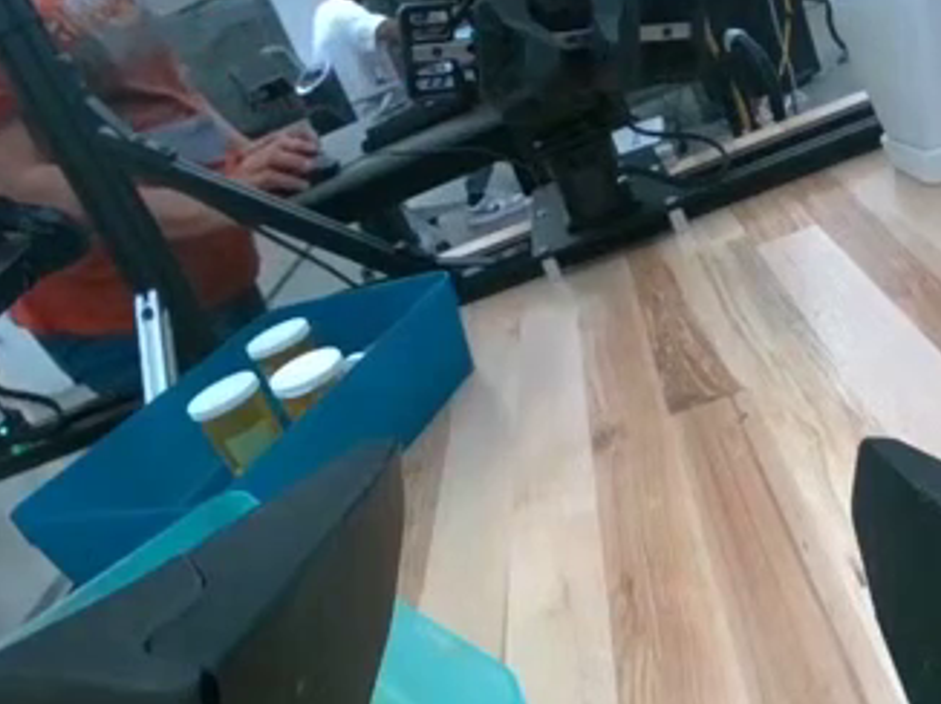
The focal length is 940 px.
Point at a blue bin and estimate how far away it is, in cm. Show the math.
Location: (151, 474)
Opposite edges: (13, 518), (460, 324)
Size in pixels = sqrt((460 - 13)^2 + (518 - 324)^2) = 487 px
Physical size ≈ 29.4 cm
Depth = focal length * physical size / size in pixels = 940 * 29.4 / 487 = 56.7 cm
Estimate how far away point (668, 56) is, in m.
0.584
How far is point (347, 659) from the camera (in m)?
0.087
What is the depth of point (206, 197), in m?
0.768
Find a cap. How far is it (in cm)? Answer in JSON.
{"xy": [220, 396], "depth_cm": 57.8}
